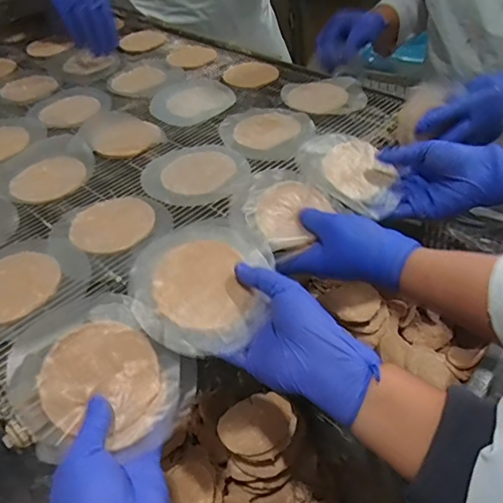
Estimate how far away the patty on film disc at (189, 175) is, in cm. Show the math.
Edge pixels: (140, 184), (251, 169)
Real size ≈ 13.0 cm
Apparent size = √((251 − 140)² + (184 − 169)²) = 112 px
Focal length ≈ 470 px
Depth = focal length × real size ÷ apparent size = 470 × 13.0 ÷ 112 = 54.6 cm
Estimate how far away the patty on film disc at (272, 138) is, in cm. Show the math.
Edge pixels: (218, 132), (314, 132)
Real size ≈ 12.2 cm
Apparent size = 314 − 218 = 96 px
Depth = focal length × real size ÷ apparent size = 470 × 12.2 ÷ 96 = 59.7 cm
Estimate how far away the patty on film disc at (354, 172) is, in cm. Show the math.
Edge pixels: (305, 142), (398, 202)
Real size ≈ 12.6 cm
Apparent size = √((398 − 305)² + (202 − 142)²) = 111 px
Depth = focal length × real size ÷ apparent size = 470 × 12.6 ÷ 111 = 53.4 cm
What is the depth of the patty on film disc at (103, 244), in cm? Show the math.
Edge pixels: (51, 229), (172, 229)
Real size ≈ 12.4 cm
Apparent size = 172 − 51 = 121 px
Depth = focal length × real size ÷ apparent size = 470 × 12.4 ÷ 121 = 48.2 cm
